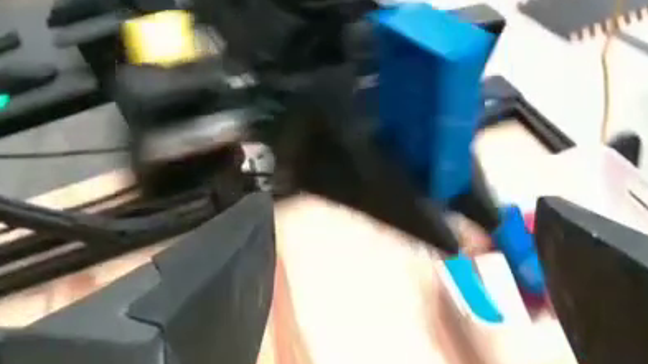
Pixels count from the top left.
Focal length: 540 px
the blue block at (431, 48) maximum length: 5.8 centimeters
width of the blue block at (431, 48): 3.8 centimeters
the blue block at (431, 48) depth: 17.6 centimeters
